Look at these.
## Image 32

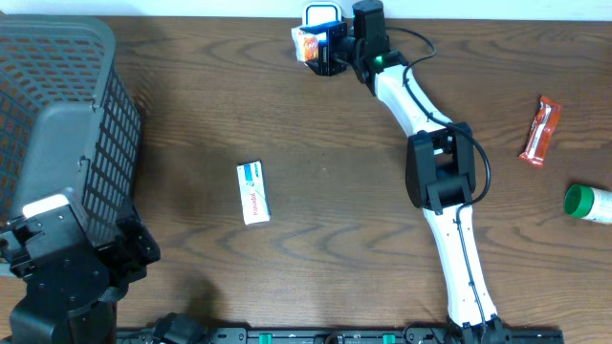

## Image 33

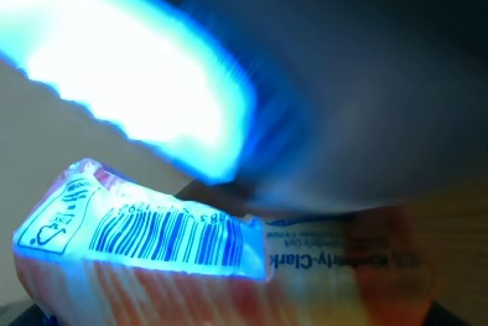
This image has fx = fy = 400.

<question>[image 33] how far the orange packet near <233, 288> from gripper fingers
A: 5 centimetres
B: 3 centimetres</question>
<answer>B</answer>
